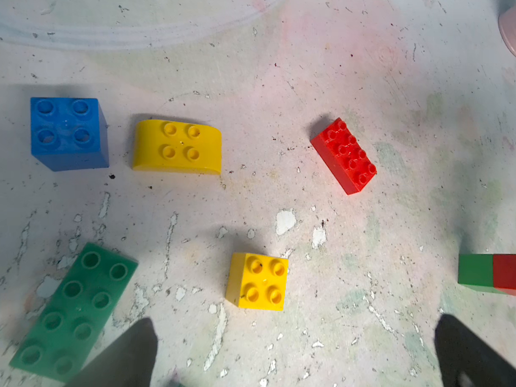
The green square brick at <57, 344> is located 147 mm from the end effector's fingertips.
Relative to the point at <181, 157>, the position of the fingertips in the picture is lower.
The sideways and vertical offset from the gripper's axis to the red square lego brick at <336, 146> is 38 mm to the right and 23 mm down.
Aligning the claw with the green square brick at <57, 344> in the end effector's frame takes 128 mm to the left and 64 mm down.
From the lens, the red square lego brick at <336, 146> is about 265 mm away.
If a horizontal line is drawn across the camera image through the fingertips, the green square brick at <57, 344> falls below it.
